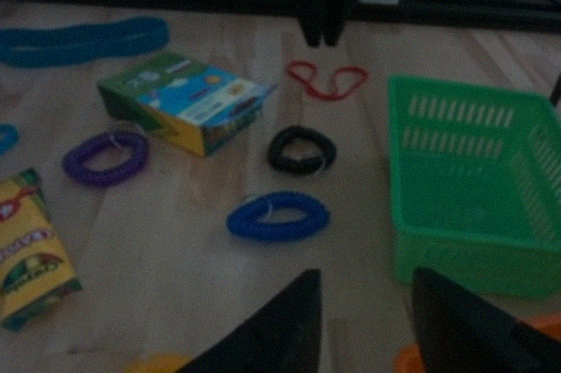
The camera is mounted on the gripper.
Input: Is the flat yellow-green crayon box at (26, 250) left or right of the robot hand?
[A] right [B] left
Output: B
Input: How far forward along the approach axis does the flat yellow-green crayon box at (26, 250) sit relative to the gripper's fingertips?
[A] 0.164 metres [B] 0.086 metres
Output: B
